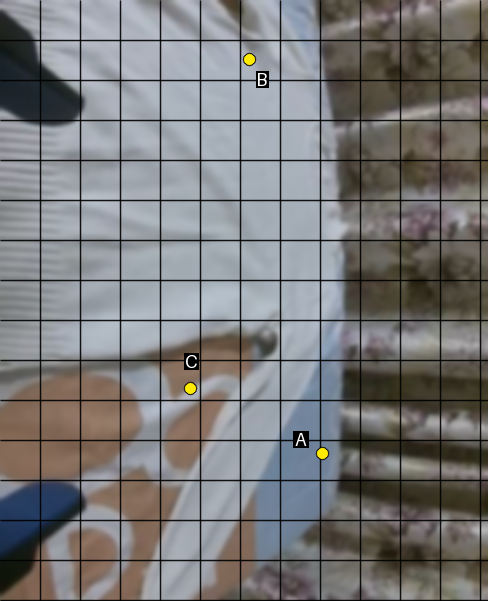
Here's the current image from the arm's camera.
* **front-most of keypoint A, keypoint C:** keypoint C
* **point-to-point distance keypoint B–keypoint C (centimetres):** 38.8
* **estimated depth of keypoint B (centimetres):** 47.3
